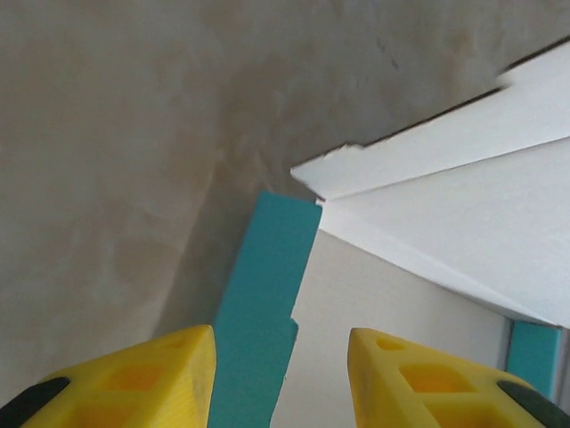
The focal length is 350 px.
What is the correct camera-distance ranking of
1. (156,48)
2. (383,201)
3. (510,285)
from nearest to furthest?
(383,201), (156,48), (510,285)

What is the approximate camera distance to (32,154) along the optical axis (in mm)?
122

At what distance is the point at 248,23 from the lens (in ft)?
0.536

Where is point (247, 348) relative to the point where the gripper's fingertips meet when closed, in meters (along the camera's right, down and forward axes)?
(-0.012, 0.012, 0.030)

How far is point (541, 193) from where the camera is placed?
8.7 cm

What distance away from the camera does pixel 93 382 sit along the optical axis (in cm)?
6.3

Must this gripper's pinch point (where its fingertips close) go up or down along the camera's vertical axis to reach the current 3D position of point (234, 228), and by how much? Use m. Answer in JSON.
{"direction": "up", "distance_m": 0.029}

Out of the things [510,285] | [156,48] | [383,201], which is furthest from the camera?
[510,285]

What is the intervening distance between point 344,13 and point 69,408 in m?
0.206

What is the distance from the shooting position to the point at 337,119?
184 millimetres

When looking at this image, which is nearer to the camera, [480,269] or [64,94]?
[64,94]

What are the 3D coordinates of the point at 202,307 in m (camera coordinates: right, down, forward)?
(-0.032, 0.038, 0.147)

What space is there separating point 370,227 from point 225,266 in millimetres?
64

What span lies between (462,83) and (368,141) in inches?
3.77

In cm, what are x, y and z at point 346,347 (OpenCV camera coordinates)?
(3.5, 6.7, 17.9)

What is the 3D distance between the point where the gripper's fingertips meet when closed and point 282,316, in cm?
3.1

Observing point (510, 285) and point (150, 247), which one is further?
point (510, 285)

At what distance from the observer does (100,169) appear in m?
0.132

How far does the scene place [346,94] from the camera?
0.187m

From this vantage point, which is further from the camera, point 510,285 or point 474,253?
point 510,285

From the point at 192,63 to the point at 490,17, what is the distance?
227 millimetres

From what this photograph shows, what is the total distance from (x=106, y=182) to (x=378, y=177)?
0.100 m

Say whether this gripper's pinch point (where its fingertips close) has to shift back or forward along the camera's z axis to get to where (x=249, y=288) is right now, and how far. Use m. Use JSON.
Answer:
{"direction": "forward", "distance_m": 0.037}

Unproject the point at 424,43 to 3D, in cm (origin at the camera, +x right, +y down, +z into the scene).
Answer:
(9.1, -10.8, 21.7)

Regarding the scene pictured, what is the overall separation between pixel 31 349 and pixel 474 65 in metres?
0.291

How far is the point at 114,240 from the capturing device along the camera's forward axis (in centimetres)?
13.3

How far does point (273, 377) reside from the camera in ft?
0.389
